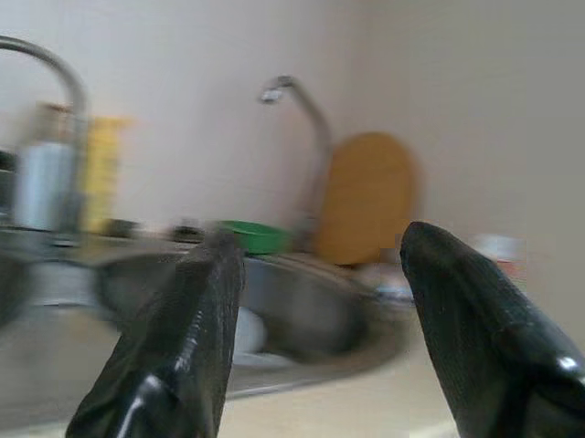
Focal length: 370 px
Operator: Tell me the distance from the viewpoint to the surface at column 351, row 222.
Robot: 80.1 centimeters
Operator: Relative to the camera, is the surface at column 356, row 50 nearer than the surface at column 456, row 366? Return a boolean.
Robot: false
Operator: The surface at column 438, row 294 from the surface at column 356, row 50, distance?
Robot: 92.3 centimeters
